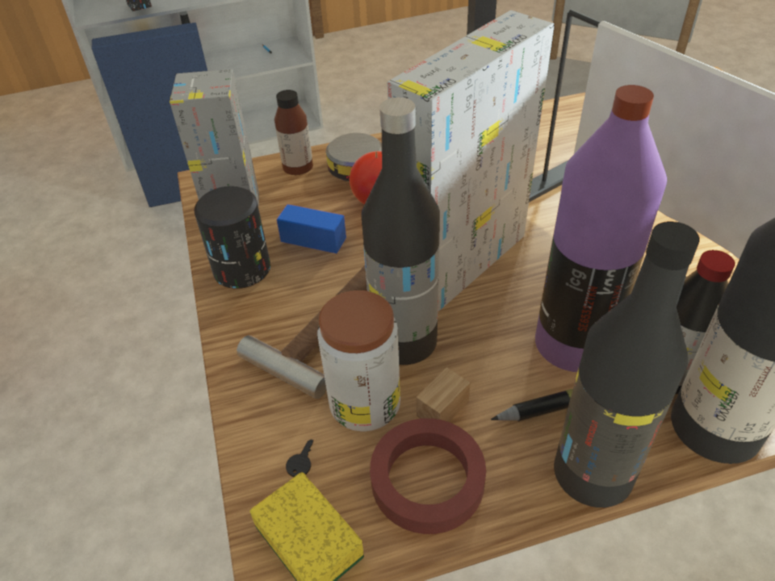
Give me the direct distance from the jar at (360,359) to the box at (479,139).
0.260 meters.
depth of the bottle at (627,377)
0.502 meters.
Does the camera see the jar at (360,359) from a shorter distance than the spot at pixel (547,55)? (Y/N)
Y.
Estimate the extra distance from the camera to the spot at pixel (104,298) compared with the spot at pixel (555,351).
1.442 meters.
